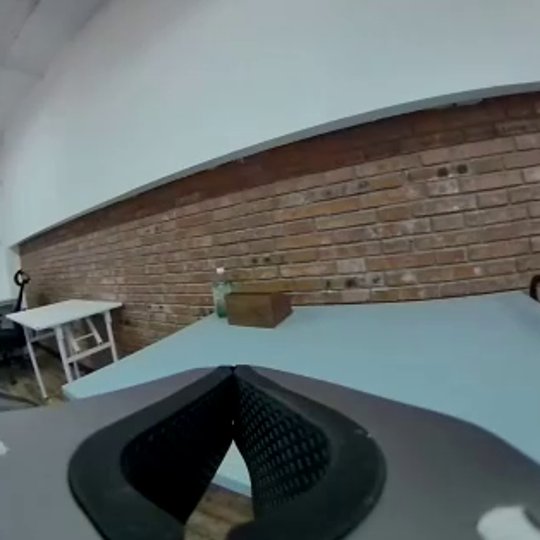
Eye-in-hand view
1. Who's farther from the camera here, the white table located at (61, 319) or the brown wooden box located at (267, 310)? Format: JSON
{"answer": "white table"}
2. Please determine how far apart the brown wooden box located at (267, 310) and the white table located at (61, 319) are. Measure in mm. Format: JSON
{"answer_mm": 1296}
